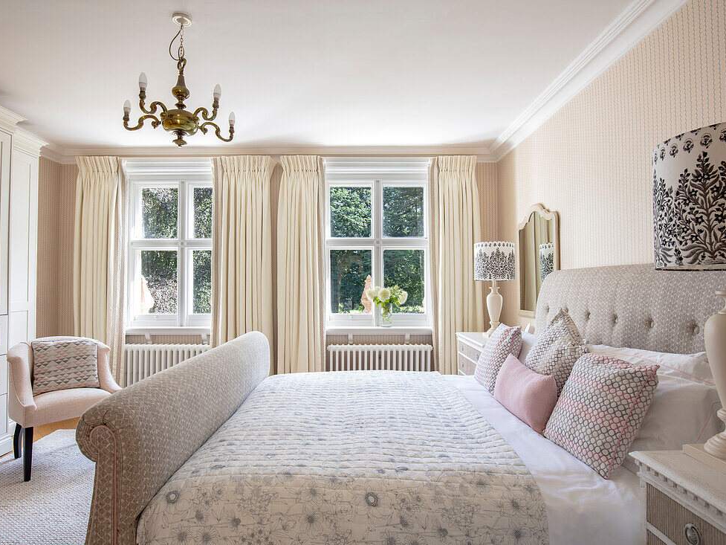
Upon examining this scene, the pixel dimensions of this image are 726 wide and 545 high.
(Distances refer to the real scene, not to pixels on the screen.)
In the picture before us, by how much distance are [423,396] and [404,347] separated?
2085 mm

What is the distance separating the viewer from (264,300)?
4128 millimetres

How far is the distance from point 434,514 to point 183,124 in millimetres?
2054

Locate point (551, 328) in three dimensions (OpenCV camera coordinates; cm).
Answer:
(87, 26, 200)

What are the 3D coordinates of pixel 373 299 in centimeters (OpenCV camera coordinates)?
(10, 27, 424)

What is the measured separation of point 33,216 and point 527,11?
12.7 ft

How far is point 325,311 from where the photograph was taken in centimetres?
416

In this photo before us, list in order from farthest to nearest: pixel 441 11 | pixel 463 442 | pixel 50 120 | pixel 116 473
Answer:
pixel 50 120 > pixel 441 11 > pixel 463 442 > pixel 116 473

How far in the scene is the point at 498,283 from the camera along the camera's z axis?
4316 millimetres

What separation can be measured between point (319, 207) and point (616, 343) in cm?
288

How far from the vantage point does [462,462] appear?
1.37 meters

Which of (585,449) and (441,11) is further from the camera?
(441,11)

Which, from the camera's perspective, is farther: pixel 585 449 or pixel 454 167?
pixel 454 167

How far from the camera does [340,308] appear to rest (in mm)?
4425

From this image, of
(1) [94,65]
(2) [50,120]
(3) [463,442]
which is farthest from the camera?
(2) [50,120]

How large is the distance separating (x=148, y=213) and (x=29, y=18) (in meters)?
2.49

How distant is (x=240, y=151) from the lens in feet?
14.0

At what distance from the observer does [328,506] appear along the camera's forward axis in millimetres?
1215

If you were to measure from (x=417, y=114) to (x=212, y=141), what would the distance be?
196 centimetres

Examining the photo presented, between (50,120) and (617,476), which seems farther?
(50,120)

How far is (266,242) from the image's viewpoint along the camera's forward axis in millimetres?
4175

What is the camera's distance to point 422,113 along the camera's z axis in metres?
3.42

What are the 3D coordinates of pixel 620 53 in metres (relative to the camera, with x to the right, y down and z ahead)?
(1.40, -1.20, 2.36)
